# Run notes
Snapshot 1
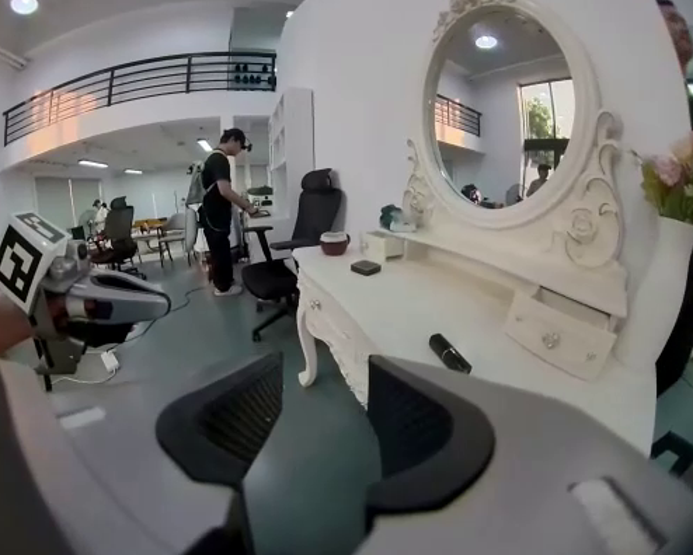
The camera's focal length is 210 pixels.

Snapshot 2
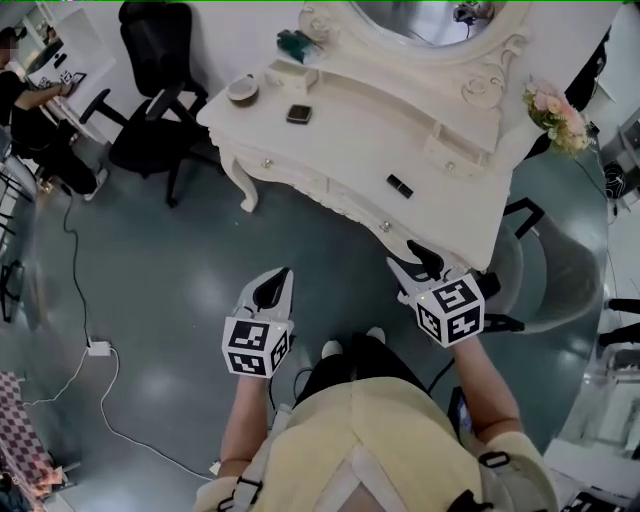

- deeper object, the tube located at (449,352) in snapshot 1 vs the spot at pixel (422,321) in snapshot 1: the spot at pixel (422,321) in snapshot 1
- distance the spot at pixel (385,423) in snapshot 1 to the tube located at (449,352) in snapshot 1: 21.4 cm
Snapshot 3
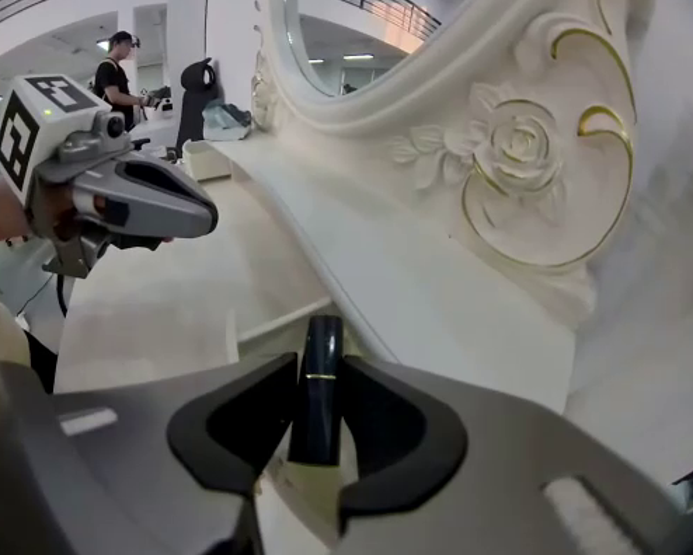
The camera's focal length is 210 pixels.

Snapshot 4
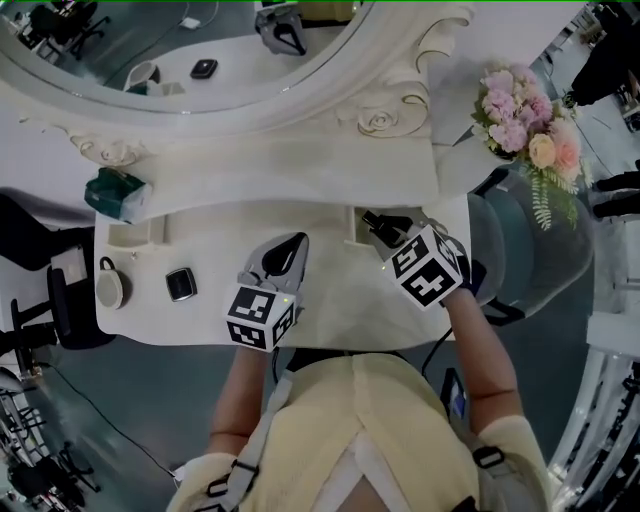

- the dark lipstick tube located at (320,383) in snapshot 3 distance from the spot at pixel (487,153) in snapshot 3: 18.6 cm
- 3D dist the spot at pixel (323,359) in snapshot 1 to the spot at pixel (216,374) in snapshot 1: 128.3 cm
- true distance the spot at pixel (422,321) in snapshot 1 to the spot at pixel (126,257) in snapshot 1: 322.9 cm
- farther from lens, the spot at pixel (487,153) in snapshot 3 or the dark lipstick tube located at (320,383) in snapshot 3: the spot at pixel (487,153) in snapshot 3
